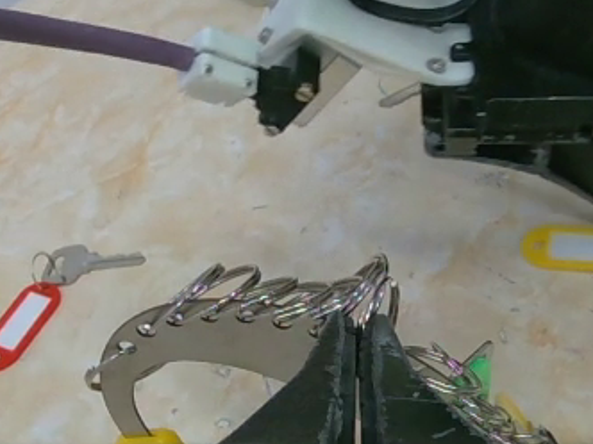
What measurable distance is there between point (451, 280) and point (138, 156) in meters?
0.200

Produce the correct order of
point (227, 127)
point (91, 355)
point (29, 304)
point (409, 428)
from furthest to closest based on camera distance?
point (227, 127) > point (29, 304) > point (91, 355) > point (409, 428)

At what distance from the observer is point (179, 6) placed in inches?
20.00

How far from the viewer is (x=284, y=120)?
0.233 m

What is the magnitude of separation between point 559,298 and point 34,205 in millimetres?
282

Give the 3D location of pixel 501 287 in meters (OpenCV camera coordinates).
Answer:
(0.085, 0.027, 0.283)

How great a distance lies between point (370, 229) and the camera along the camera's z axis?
1.059 feet

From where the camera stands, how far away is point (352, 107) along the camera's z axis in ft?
1.262

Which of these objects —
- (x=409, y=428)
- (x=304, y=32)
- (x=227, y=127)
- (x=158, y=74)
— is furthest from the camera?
(x=158, y=74)

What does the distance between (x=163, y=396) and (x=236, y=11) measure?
0.952ft

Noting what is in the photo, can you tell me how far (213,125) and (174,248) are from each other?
90 mm

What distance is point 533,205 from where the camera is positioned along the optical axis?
0.307 m

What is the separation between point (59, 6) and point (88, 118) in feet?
0.531

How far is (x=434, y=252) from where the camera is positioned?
0.304 meters

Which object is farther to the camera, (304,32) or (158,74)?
(158,74)

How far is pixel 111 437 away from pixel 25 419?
4.4 cm

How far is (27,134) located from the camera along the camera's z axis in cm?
44.7

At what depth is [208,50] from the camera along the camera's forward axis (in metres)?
0.211

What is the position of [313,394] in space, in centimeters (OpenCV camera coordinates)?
(0.3, 2.6, 10.2)

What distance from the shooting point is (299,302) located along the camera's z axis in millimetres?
164

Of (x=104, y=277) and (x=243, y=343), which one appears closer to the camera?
(x=243, y=343)

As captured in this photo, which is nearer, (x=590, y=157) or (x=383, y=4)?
(x=383, y=4)

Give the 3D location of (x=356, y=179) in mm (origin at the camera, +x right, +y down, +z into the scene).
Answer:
(30, -21, 347)
